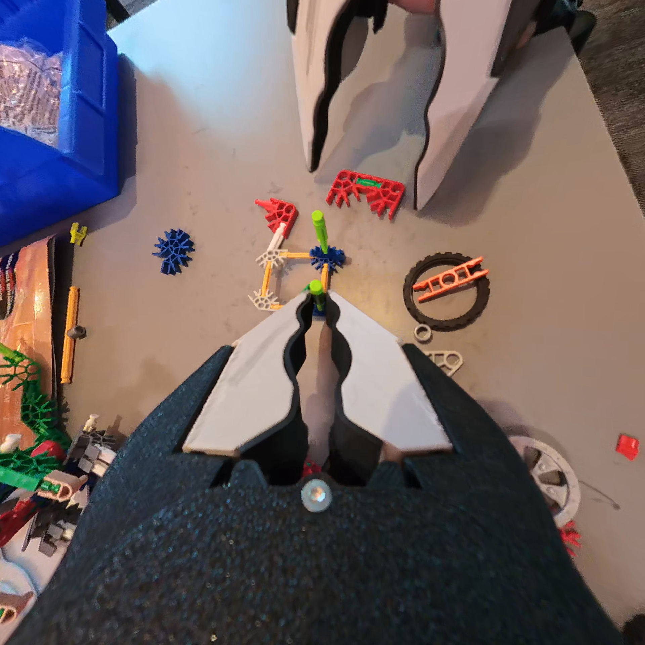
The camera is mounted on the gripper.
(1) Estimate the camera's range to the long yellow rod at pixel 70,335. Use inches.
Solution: approximately 9.1 in
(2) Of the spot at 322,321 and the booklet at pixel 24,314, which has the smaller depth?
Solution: the spot at 322,321
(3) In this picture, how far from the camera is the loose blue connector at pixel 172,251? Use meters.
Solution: approximately 0.216 m
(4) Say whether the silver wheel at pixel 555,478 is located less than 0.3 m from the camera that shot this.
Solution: yep
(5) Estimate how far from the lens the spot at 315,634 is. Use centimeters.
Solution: approximately 3.7 cm
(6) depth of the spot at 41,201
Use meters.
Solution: approximately 0.242 m
